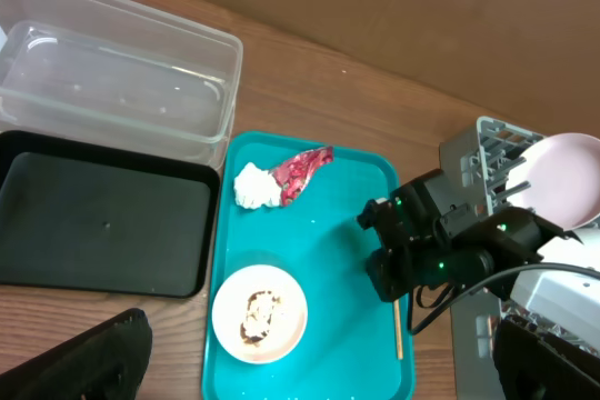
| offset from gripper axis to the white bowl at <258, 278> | left by 0.088 meters / down by 0.232 meters |
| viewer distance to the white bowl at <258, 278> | 0.482 meters |
